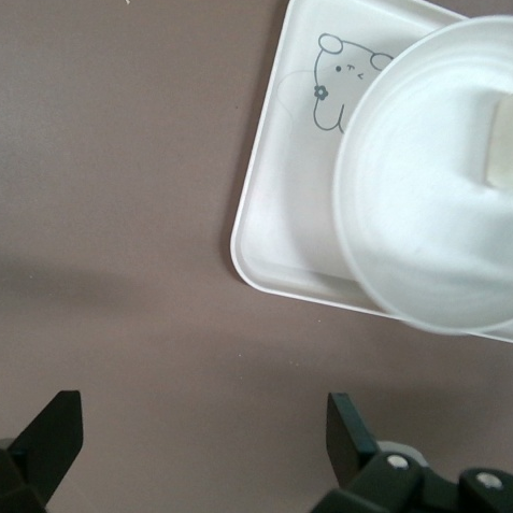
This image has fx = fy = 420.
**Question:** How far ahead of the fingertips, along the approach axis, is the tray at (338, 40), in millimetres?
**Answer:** 140

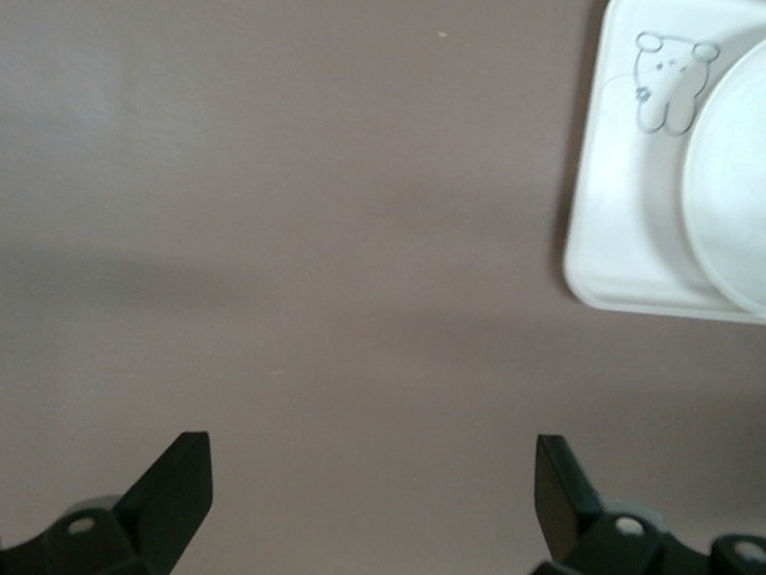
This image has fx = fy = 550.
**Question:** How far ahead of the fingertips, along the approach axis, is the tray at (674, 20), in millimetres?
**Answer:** 213

